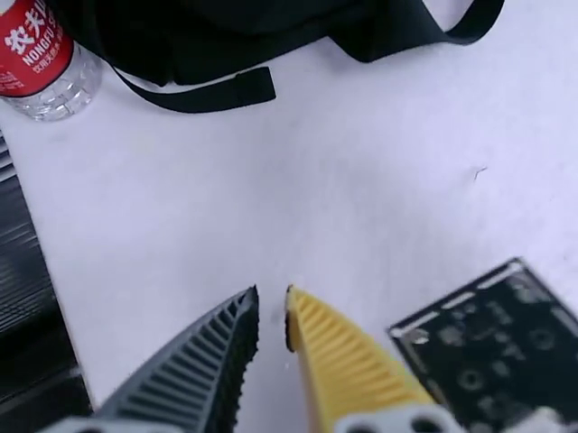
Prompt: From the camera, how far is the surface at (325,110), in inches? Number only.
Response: 10.7

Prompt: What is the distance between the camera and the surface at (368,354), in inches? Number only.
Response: 3.8

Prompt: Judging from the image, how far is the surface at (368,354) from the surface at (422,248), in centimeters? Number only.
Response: 15.7

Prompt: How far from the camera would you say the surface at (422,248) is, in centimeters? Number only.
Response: 24.2

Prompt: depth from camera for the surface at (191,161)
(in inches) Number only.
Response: 10.5

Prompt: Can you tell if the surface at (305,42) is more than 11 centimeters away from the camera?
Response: yes

